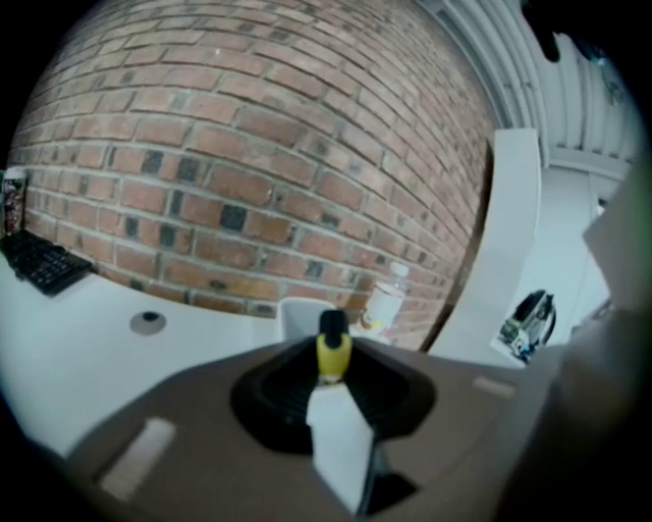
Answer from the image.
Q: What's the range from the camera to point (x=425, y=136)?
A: Point (x=425, y=136) sits about 0.33 m away.
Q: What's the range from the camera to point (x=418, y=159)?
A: Point (x=418, y=159) sits about 0.34 m away.
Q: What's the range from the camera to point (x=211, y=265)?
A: Point (x=211, y=265) sits about 0.23 m away.
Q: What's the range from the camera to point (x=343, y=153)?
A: Point (x=343, y=153) sits about 0.27 m away.
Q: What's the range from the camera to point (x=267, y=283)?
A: Point (x=267, y=283) sits about 0.29 m away.
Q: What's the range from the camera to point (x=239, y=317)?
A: Point (x=239, y=317) sits about 0.25 m away.
